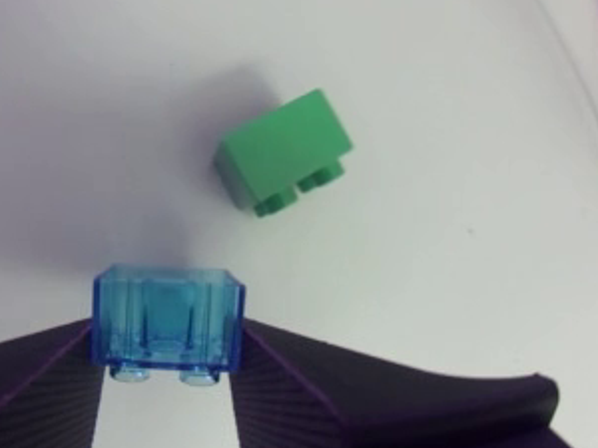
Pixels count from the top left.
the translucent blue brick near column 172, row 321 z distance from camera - 3 inches.
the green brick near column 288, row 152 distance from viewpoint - 5 inches.
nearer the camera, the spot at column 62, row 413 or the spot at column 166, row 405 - The spot at column 62, row 413.
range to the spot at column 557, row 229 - 7 inches.
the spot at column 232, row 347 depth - 4 inches.
